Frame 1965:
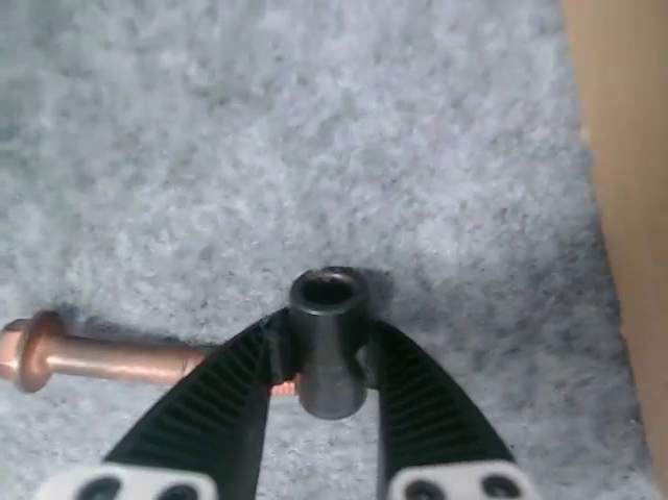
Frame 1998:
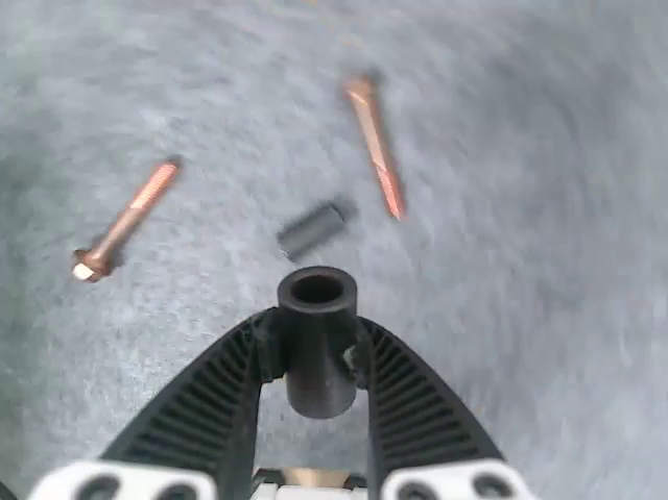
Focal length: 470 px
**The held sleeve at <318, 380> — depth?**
11.8cm

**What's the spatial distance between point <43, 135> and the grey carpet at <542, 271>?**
27.3cm

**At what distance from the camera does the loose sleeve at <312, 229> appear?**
23.9cm

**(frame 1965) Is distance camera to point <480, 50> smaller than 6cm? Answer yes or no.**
No

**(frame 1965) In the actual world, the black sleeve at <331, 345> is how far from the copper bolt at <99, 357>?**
6.2cm

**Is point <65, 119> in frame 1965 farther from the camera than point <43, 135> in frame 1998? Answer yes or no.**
No

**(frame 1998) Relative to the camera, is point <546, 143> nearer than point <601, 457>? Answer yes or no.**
Yes

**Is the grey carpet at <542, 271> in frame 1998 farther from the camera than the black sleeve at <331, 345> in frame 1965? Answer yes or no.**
Yes

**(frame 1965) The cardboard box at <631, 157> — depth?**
7.3cm

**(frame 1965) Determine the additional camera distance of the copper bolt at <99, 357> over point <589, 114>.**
3.1cm

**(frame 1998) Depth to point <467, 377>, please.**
27.1cm

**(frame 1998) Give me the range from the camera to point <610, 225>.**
25.4cm

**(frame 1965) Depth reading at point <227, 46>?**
8.9cm

